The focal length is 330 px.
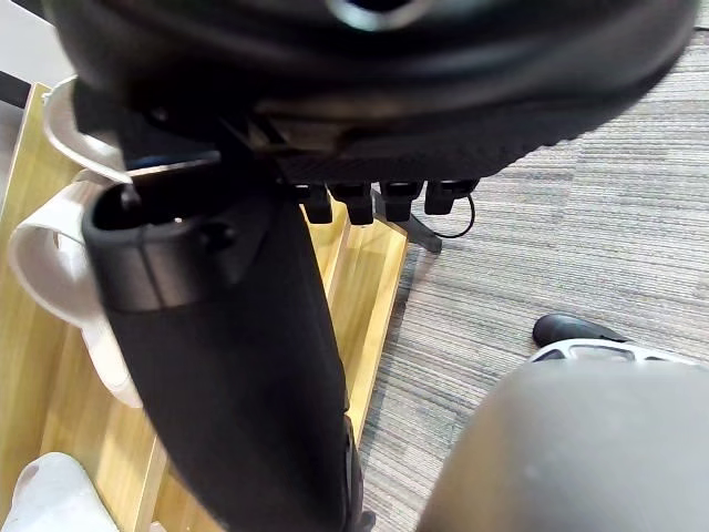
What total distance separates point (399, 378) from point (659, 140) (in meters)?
0.567

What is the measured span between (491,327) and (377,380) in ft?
0.806

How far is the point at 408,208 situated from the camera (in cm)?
13.3

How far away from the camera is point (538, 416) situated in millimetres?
132

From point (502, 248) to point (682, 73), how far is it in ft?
1.182

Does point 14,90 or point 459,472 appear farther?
point 14,90

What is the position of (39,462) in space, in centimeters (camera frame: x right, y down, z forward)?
(-31.9, 19.0, 31.9)

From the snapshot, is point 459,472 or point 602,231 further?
point 602,231

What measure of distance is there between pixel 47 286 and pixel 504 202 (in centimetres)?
61.6

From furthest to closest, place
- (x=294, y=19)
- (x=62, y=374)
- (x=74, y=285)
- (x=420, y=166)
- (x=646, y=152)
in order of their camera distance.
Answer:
1. (x=646, y=152)
2. (x=62, y=374)
3. (x=74, y=285)
4. (x=420, y=166)
5. (x=294, y=19)

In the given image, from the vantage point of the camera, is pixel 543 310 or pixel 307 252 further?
pixel 543 310

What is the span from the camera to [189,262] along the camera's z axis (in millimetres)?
45

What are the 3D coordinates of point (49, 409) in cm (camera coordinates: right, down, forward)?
(-34.0, 15.1, 35.4)

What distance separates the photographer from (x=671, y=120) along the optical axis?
48.0 centimetres

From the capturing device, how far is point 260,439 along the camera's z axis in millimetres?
55

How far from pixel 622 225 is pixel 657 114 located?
0.175 m

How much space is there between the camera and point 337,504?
0.237 feet

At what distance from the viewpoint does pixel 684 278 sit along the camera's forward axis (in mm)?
452

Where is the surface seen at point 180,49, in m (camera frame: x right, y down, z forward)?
(-0.022, -0.027, 0.040)

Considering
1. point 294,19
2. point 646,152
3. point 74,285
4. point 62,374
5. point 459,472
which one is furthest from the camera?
point 646,152

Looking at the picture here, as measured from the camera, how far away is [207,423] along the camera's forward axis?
51 mm

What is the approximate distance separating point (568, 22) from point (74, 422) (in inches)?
17.99

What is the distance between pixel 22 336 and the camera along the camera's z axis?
1.108 feet
